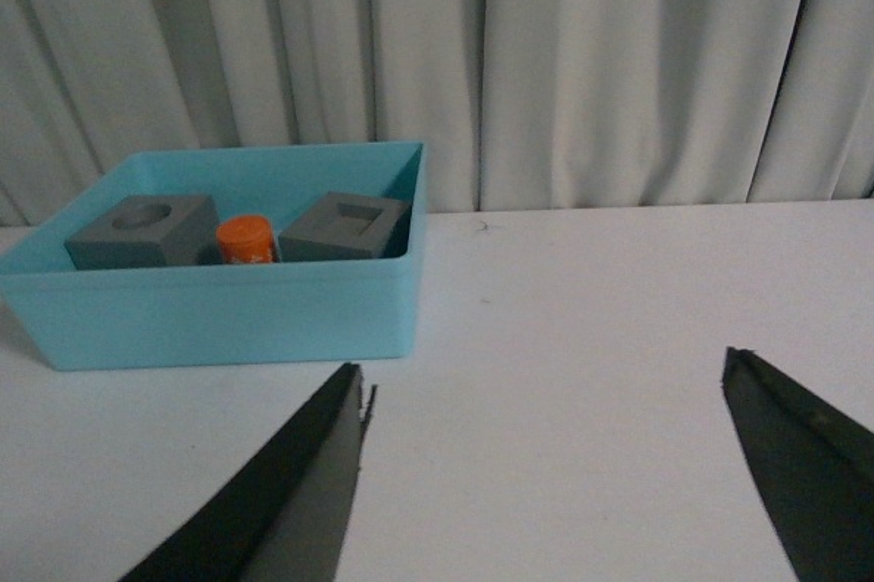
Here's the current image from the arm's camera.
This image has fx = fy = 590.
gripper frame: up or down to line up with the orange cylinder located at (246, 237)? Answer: To aim directly at the orange cylinder located at (246, 237), the end effector must shift, in its own frame, down.
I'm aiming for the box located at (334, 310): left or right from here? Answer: Left!
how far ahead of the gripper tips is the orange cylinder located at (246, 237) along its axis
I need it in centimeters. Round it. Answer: Around 35 cm forward.
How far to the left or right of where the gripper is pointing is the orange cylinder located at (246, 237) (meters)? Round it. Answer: For the orange cylinder located at (246, 237): 0.20 m left.
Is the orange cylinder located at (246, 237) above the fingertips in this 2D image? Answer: Yes.
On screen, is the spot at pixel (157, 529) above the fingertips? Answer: No.
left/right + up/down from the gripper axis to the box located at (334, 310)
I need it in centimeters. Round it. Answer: The alignment correction needed for the box located at (334, 310) in the gripper frame is 11 cm left and 21 cm down.
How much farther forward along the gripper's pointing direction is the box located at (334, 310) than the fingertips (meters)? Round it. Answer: 0.29 m forward.
